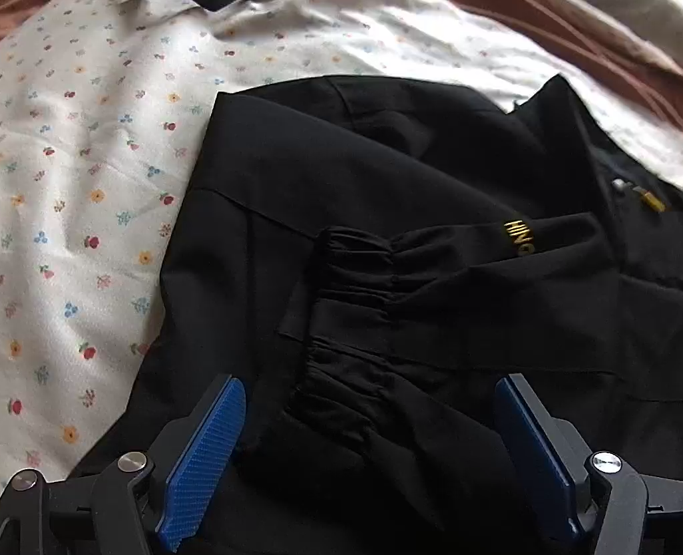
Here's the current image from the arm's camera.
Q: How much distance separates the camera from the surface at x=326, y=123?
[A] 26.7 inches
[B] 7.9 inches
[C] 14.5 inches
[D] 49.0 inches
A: B
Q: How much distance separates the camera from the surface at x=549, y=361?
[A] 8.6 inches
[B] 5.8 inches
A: B
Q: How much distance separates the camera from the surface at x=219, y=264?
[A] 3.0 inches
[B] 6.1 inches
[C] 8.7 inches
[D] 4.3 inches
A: B
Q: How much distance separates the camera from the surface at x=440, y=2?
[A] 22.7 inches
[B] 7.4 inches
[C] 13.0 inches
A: C
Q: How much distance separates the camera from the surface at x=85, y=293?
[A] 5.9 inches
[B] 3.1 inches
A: A
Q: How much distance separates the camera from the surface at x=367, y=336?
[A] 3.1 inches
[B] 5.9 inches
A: B
